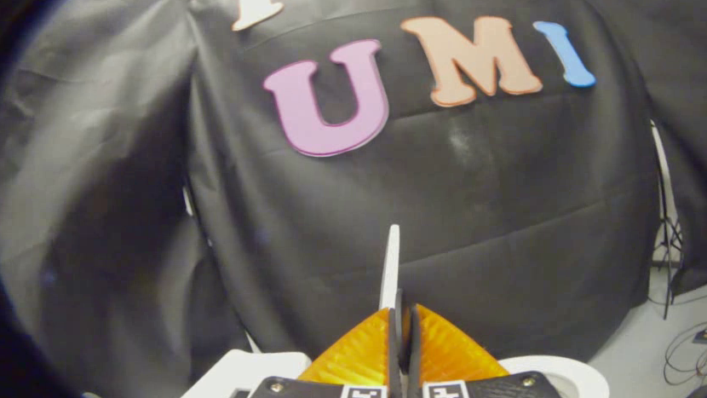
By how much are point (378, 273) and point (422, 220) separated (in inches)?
7.46

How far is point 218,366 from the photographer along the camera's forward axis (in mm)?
392

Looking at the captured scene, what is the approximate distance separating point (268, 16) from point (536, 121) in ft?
3.037

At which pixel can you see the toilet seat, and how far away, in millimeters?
(577,383), 245 millimeters

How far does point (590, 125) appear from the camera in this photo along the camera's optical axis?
0.604 meters

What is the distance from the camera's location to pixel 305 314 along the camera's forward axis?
2.276ft

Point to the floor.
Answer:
(640, 371)

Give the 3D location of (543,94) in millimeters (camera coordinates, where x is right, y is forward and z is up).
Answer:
(541, 629, 365)

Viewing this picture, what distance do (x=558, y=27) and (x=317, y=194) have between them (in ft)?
3.525

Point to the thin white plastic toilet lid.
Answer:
[390, 264]

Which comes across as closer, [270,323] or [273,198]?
[270,323]

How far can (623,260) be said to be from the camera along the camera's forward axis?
568 millimetres

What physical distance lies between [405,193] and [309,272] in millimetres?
337

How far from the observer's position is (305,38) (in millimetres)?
696

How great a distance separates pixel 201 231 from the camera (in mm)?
605

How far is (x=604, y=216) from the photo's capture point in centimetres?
58.5

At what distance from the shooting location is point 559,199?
61.7cm

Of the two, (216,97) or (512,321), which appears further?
(216,97)

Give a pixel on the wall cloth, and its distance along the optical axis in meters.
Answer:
(530, 209), 0.631 meters

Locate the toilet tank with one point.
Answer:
(223,396)

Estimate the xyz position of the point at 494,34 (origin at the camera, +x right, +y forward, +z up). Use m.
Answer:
(0.403, 0.635, 0.591)
